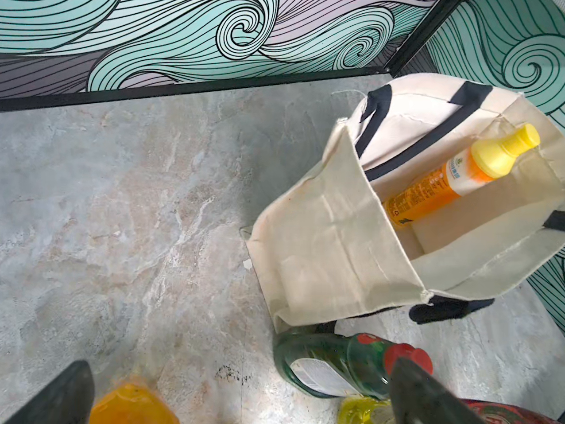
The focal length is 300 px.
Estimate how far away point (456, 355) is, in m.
0.485
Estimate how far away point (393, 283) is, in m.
0.228
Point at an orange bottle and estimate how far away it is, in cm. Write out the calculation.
Position in the image: (483, 163)
Edge pixels: (454, 156), (471, 191)
Size in the image = sqrt((471 - 454)**2 + (191 - 156)**2) = 39 px
True size ~ 5.3 cm
Depth = focal length * true size / size in the image = 300 * 5.3 / 39 = 40.8 cm
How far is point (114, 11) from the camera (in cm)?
41.9
